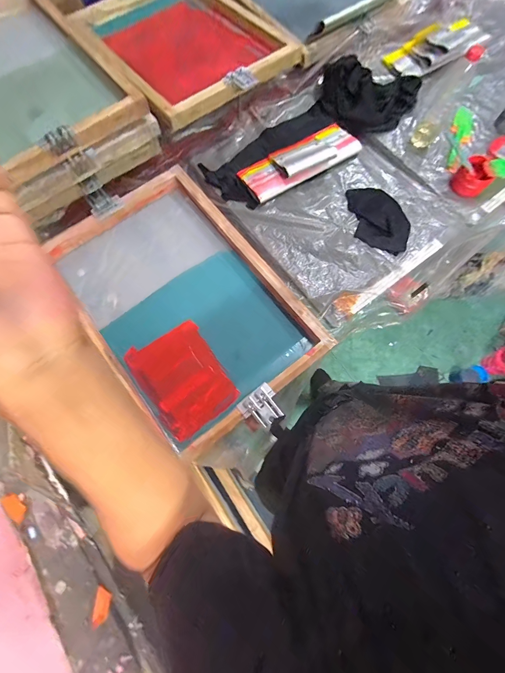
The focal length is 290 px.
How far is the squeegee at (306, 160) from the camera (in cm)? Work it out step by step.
Edges: (247, 189), (351, 135)
Actual size ~ 33.7 cm
Apparent size = sqrt((351 - 247)**2 + (189 - 135)**2) = 117 px
Distance from the camera = focal length * actual size / apparent size = 290 * 33.7 / 117 = 83.5 cm
